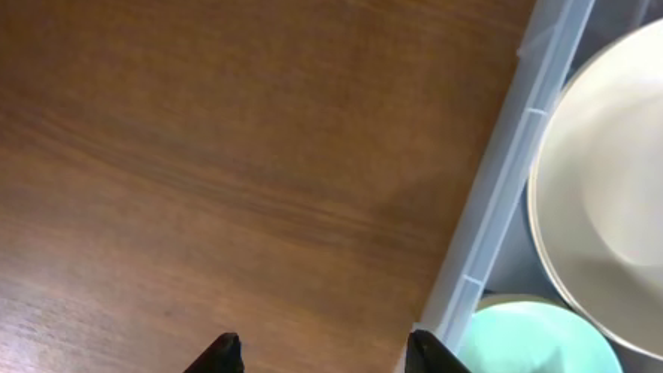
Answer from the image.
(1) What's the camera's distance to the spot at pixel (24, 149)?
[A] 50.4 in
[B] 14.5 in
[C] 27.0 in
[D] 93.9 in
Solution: B
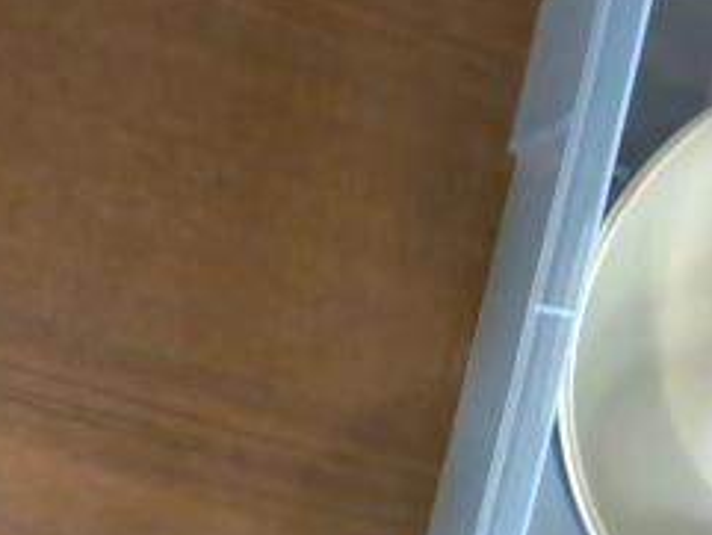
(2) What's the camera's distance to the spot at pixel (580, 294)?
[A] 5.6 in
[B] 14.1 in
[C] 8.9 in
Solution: C
